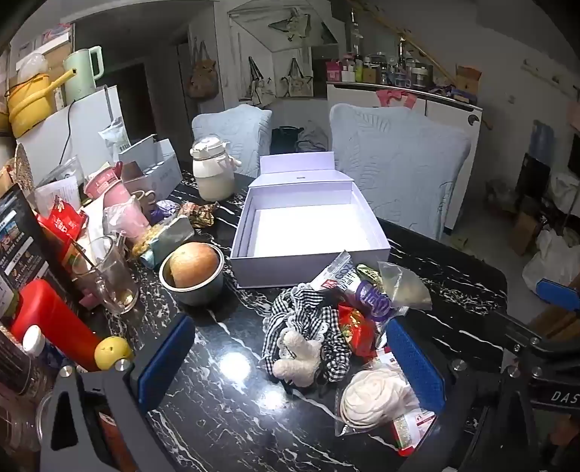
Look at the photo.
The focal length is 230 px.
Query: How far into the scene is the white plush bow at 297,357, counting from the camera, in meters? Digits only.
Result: 0.196
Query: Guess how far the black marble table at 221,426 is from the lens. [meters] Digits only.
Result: 0.173
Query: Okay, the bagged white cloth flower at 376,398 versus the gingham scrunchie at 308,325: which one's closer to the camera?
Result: bagged white cloth flower
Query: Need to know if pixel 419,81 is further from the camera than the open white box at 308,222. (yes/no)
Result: Yes.
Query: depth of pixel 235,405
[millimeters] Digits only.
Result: 194
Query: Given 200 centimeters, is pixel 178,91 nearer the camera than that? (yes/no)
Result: No.
